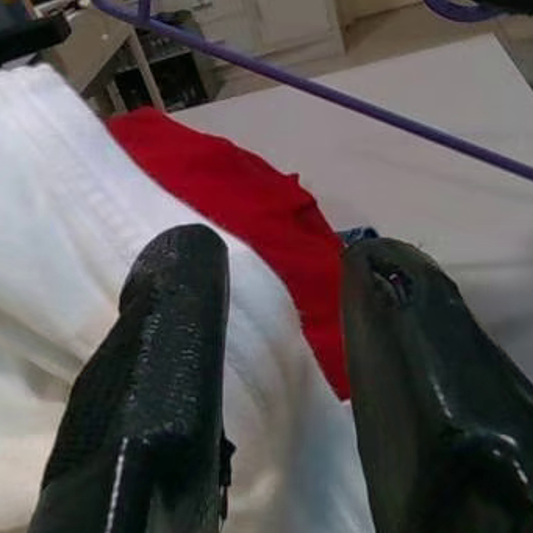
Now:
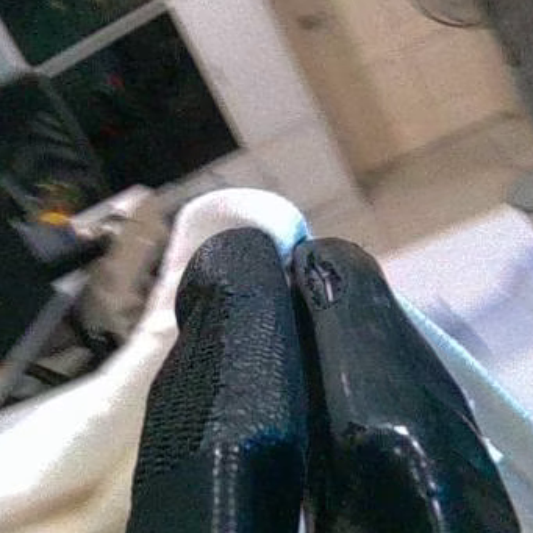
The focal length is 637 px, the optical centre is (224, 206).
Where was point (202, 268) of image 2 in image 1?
on the gripper
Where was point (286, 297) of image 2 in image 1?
on the gripper
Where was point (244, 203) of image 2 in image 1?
moved
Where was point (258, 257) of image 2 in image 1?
on the gripper
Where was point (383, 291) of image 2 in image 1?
on the gripper
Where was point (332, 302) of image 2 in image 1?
on the gripper
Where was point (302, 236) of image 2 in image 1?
on the gripper
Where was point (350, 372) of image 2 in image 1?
on the gripper
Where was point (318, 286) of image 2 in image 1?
on the gripper
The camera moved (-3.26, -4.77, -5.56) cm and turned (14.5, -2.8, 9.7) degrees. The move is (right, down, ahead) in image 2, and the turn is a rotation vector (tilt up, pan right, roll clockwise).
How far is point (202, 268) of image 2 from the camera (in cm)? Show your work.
Match in image 1: it moves with the camera, so can't triangulate
Estimated depth ≈ 8.2 cm
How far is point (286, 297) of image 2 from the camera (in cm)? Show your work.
Match in image 1: it moves with the camera, so can't triangulate
Estimated depth ≈ 7.5 cm
